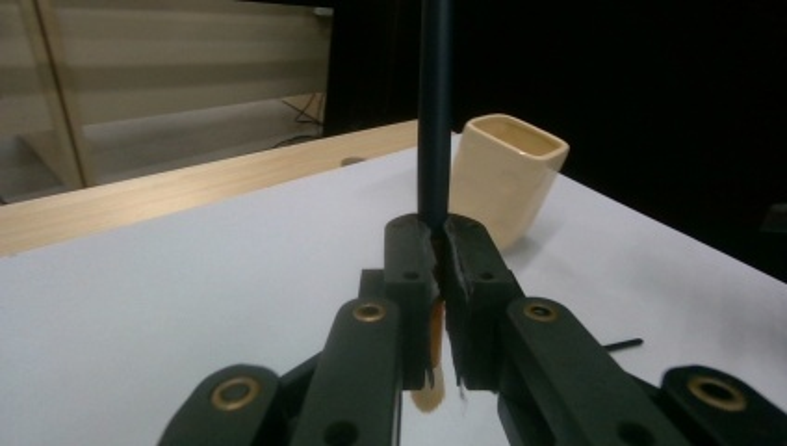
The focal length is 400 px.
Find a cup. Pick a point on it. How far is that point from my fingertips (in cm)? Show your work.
Where the fingertips would meet: at (428, 250), depth ≈ 11.4 cm
Cup: at (509, 158), depth ≈ 34.4 cm
Forward = object depth - fingertip depth = 34.4 - 11.4 = 23.0 cm
Right of the fingertips ≈ 8.9 cm
Down from the fingertips ≈ -6.2 cm
Straight-line distance = √(forward² + right² + down²) = √(23.0² + 8.9² + (-6.2)²) = 25.4 cm
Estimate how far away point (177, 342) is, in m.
0.25
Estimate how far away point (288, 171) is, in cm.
48.2
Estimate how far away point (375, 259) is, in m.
0.36
